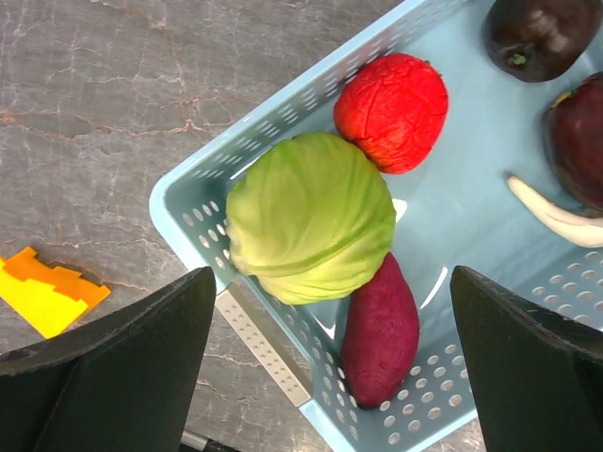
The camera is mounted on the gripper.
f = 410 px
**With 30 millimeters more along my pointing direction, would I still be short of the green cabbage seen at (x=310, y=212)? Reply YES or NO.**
YES

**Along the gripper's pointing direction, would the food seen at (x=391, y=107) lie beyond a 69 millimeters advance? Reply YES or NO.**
YES

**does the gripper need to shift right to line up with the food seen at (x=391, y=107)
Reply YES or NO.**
YES

